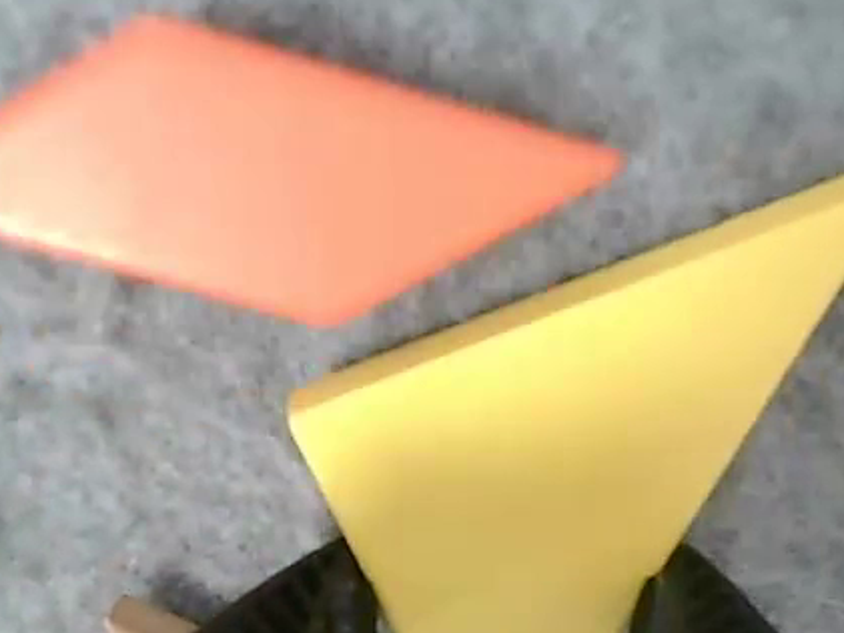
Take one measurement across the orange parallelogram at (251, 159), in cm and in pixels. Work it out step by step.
Real size ≈ 2.6 cm
Endpoints: (215, 297), (280, 51)
Size in the image = √((280 − 215)² + (297 − 51)²) = 254 px
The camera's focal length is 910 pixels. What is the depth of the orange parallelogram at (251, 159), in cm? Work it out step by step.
Distance from the camera = focal length × real size / size in the image = 910 × 2.6 / 254 = 9.3 cm
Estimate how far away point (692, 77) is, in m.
0.100
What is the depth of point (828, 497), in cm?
11.9
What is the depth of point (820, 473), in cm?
11.8
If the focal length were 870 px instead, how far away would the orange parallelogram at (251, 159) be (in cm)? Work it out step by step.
Distance from the camera = focal length × real size / size in the image = 870 × 2.6 / 254 = 8.9 cm
